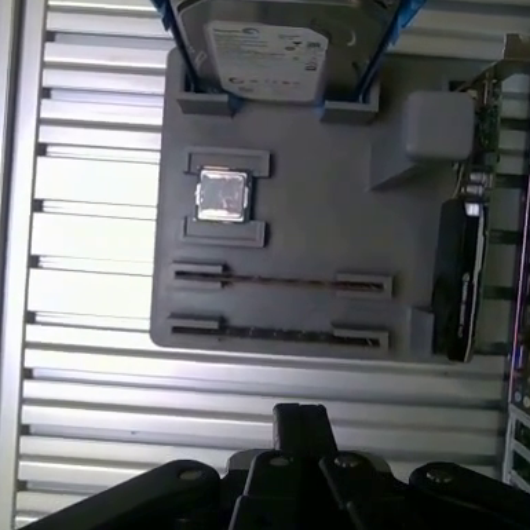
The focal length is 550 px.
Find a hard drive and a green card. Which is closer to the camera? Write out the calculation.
Hard drive: pixel (282, 40), depth ≈ 26.6 cm
Green card: pixel (461, 291), depth ≈ 30.0 cm
Compare the depths: 26.6 < 30.0
Closer to the camera: hard drive
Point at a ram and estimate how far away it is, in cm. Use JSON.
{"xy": [282, 282], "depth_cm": 36.9}
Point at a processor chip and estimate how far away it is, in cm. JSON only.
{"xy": [220, 196], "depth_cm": 35.9}
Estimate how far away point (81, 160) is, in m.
0.378
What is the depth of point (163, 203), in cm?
37.1
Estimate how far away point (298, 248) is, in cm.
37.0
